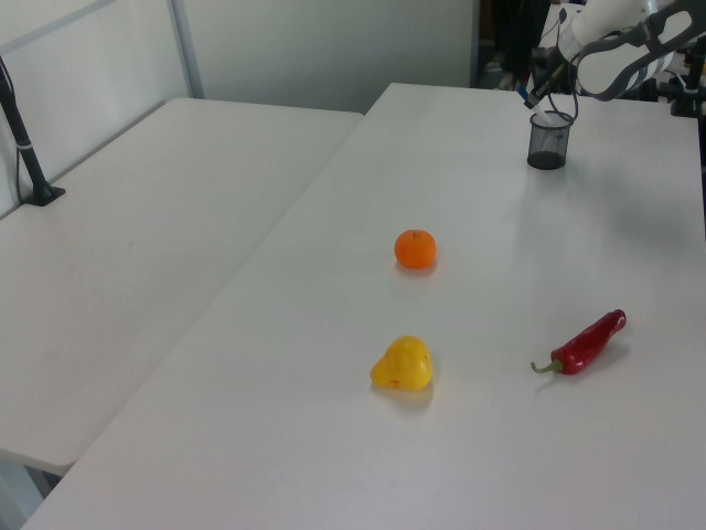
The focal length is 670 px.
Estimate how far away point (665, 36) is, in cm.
100.6
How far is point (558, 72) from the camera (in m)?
1.291
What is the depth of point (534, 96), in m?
1.343
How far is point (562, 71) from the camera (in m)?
1.286
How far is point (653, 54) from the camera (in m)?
1.032
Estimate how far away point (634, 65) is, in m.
1.061
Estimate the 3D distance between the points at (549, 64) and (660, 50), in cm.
29.8
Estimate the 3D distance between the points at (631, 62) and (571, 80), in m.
0.244
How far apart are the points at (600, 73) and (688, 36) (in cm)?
14.5
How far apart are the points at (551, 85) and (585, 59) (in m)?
0.203
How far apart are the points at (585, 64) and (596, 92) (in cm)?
4.9
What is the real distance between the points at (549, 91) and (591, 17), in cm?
20.9
